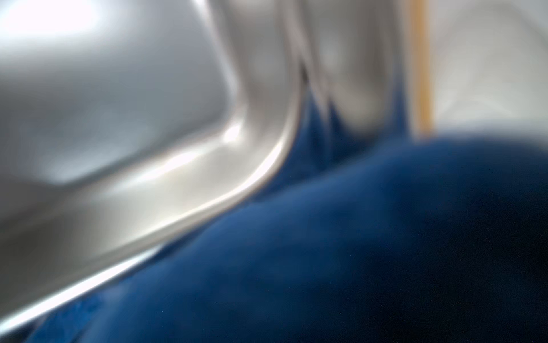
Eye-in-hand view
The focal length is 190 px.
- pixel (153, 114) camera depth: 7.3 cm
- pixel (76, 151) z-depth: 7.1 cm
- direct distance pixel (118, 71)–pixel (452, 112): 16.8 cm
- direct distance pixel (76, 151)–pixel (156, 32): 5.0 cm
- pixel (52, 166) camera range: 7.0 cm
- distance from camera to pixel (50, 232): 7.6 cm
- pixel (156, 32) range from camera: 6.7 cm
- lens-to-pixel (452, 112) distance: 11.4 cm
